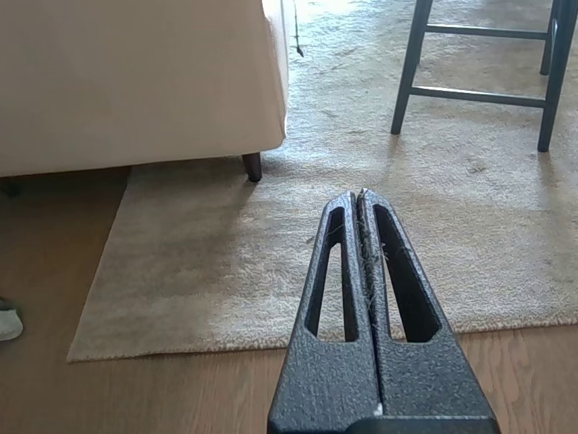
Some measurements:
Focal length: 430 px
direct distance the point at (154,206)–the point at (273,33) (m):
0.514
farther-by the point at (154,206) vs the point at (273,33) (m):
0.273
farther item, the point at (131,5) vs the point at (576,179):
point at (576,179)
closer one (the point at (522,114), the point at (546,253)):
point at (546,253)
